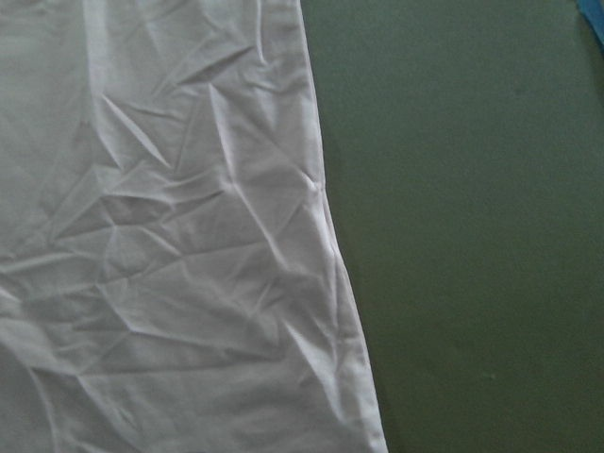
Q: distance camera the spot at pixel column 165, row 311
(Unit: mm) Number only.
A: 197
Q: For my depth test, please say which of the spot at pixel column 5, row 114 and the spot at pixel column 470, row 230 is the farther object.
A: spot at pixel column 5, row 114
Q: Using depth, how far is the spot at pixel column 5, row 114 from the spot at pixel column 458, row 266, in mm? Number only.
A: 234
